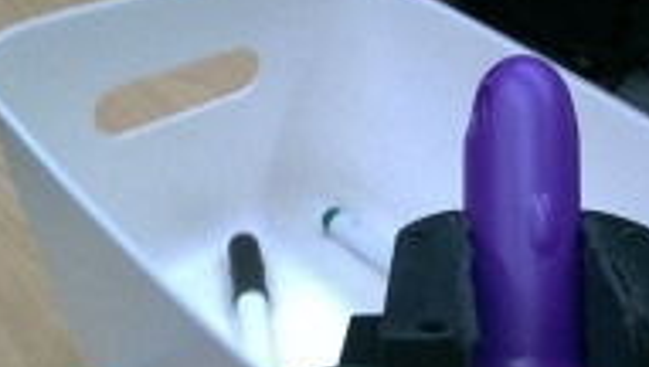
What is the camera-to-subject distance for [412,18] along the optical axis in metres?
0.346

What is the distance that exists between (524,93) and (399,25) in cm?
25.3

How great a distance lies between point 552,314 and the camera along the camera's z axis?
0.303 ft

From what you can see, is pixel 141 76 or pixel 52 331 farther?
pixel 52 331

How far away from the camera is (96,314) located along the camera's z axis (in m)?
0.278

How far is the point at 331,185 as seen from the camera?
16.67 inches

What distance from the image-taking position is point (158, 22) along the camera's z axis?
1.075 ft

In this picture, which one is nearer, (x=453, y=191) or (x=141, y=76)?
(x=141, y=76)

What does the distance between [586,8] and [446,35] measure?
157.2 centimetres

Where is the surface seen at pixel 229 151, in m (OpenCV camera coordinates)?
(-0.046, -0.016, 0.389)

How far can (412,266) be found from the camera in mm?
89

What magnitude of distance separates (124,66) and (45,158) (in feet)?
0.338

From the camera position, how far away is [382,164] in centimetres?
40.2

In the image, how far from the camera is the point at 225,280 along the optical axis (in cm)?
39.4

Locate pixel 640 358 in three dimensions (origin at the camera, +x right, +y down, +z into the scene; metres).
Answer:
(0.031, 0.018, 0.069)

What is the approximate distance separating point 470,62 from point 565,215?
0.780 feet

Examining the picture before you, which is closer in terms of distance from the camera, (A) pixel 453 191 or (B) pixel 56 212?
(B) pixel 56 212
